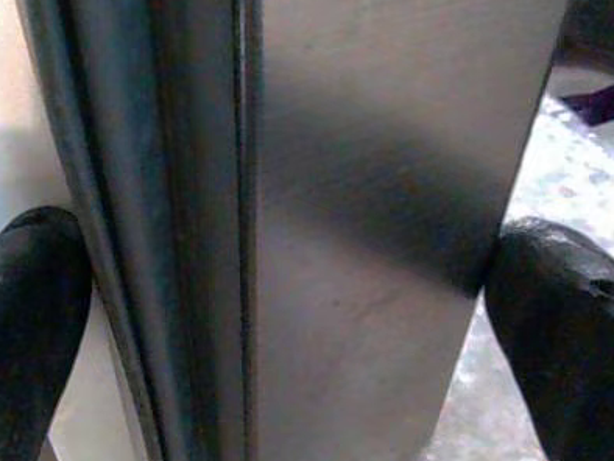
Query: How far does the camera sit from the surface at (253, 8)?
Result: 6.0cm.
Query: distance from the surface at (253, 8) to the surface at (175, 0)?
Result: 0.9cm.
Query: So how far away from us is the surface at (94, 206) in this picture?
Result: 7.7cm.
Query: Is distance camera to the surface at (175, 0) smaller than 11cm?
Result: Yes.
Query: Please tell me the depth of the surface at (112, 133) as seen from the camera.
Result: 7.1cm.
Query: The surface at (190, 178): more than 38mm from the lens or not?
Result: Yes.
